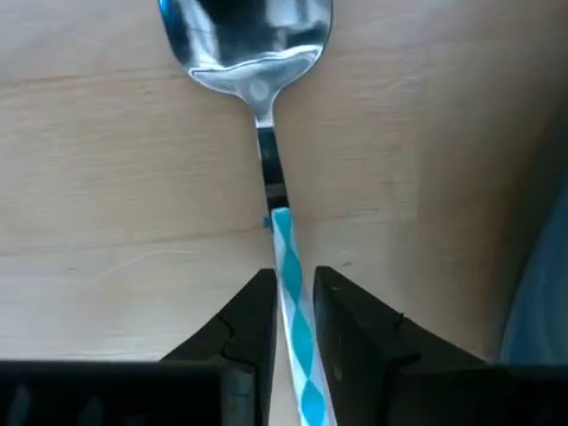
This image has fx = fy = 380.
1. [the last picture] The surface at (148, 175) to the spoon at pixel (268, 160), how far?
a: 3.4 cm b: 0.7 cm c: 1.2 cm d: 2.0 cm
a
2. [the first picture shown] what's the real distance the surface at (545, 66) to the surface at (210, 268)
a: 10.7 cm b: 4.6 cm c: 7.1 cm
a
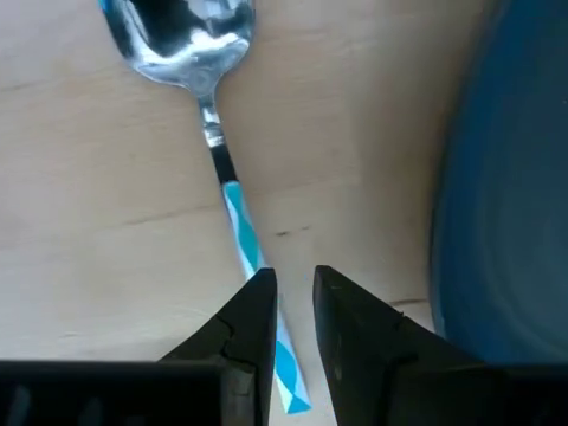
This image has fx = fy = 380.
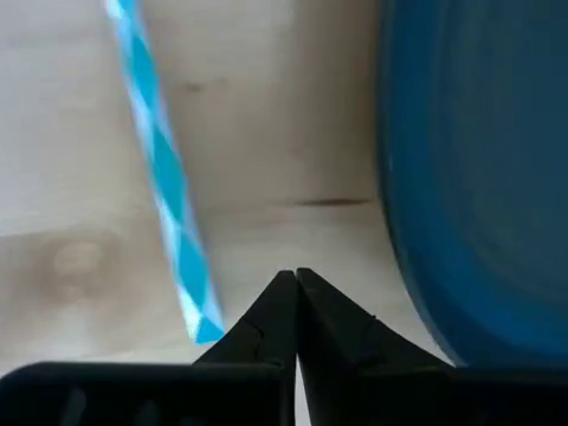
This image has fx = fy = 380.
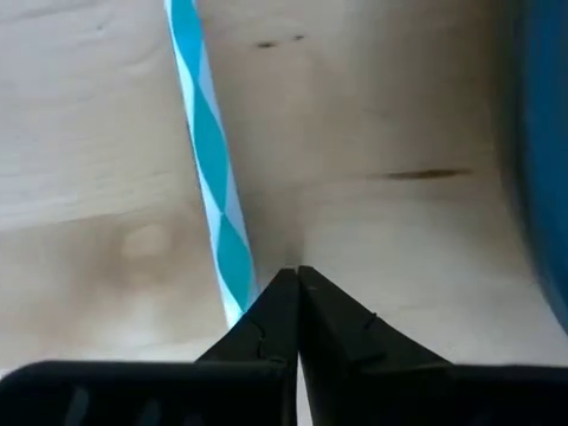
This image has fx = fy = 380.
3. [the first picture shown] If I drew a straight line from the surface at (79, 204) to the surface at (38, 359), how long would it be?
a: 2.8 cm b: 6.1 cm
b
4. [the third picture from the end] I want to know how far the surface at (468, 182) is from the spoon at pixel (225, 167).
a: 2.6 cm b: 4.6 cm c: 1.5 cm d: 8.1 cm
d
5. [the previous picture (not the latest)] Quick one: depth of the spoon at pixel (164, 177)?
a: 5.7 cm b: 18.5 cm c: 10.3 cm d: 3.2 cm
c
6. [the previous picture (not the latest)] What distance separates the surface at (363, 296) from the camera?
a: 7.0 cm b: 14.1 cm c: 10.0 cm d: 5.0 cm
b
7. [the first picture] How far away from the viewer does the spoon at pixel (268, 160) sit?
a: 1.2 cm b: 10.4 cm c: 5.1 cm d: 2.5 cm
b
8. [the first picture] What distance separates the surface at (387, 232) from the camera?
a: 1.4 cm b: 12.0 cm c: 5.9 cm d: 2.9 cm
b
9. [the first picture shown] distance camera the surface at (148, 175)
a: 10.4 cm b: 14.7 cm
a
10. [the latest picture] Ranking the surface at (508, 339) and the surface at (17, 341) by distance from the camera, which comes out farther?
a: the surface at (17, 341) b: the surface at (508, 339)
b
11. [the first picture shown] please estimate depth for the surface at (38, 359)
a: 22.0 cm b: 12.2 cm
b
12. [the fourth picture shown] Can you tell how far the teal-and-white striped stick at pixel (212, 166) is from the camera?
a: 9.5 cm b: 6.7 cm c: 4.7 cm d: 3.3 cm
a
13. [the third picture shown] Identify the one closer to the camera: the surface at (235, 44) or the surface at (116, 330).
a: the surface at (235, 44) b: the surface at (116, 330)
a
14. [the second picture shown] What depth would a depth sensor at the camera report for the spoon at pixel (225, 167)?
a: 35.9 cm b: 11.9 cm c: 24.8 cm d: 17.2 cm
b
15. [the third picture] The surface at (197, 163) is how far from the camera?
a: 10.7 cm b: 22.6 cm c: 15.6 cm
a
